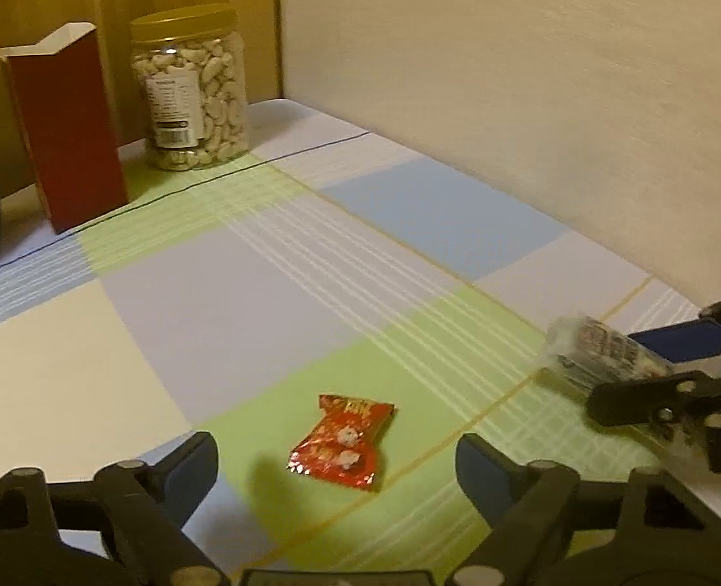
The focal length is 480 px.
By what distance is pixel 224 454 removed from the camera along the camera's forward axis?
0.627 ft

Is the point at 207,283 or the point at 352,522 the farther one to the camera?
the point at 207,283

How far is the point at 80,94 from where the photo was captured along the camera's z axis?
278mm

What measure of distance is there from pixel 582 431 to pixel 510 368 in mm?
49

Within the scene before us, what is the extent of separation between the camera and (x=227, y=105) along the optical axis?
0.387 meters

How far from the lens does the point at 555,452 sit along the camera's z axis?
0.637 ft

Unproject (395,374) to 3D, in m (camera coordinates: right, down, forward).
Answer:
(0.017, 0.039, 0.229)

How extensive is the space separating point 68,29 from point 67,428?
0.309 meters

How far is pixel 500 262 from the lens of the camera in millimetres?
301

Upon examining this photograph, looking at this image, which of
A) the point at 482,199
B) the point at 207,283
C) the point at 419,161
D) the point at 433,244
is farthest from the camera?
the point at 419,161

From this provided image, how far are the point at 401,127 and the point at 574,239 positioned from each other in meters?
0.202

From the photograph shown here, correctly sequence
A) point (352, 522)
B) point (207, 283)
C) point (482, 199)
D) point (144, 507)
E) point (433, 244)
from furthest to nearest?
point (482, 199), point (433, 244), point (207, 283), point (352, 522), point (144, 507)

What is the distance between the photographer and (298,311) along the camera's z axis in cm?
26.2

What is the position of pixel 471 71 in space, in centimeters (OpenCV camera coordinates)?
(9.0, -17.9, 35.6)

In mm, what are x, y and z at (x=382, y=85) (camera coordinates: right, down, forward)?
(23, -200, 437)

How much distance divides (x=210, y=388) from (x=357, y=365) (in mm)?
71

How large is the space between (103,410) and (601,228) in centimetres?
34.2

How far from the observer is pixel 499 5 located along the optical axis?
1.005 feet

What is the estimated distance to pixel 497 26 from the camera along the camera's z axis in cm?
31.7

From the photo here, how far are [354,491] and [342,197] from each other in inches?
9.28

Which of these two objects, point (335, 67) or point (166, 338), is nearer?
point (166, 338)

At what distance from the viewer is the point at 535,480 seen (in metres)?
0.095
